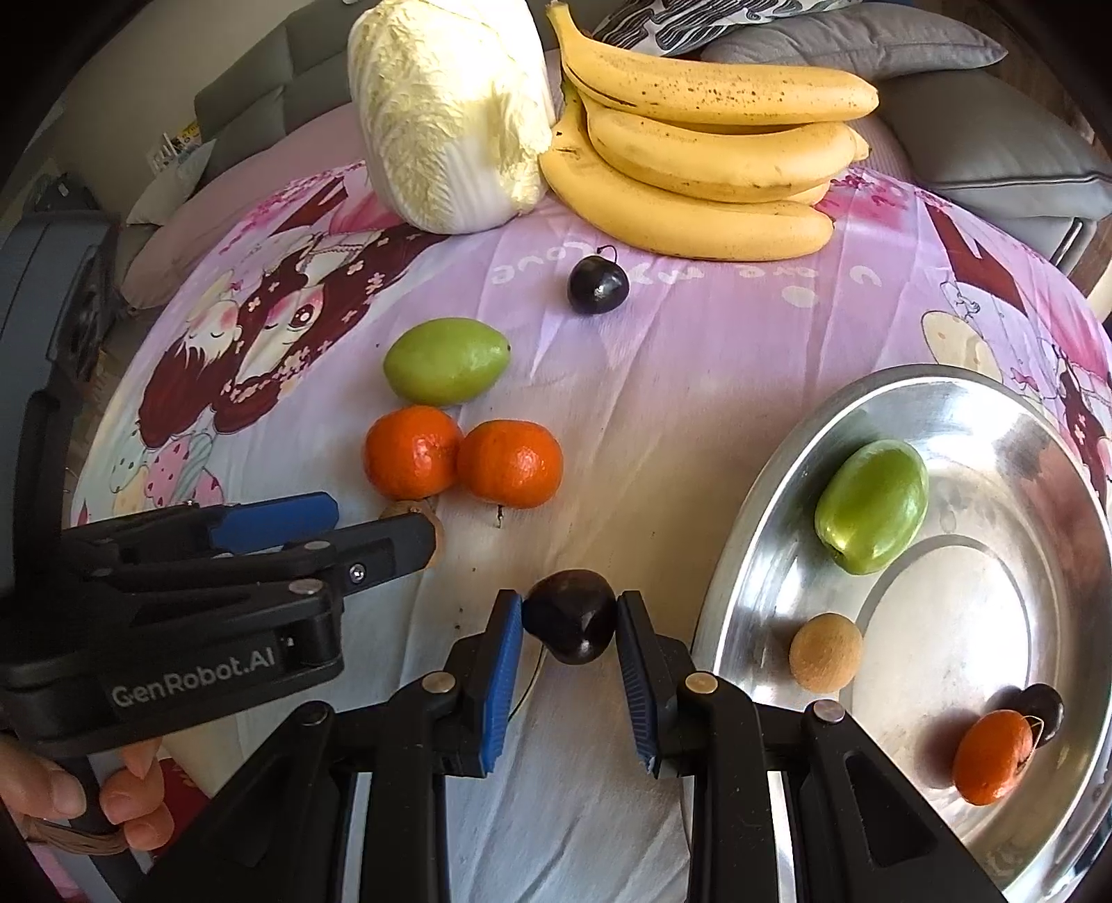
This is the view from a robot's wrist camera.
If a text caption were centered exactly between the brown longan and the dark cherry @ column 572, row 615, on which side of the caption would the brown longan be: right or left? right
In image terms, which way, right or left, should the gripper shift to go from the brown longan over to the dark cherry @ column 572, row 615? left
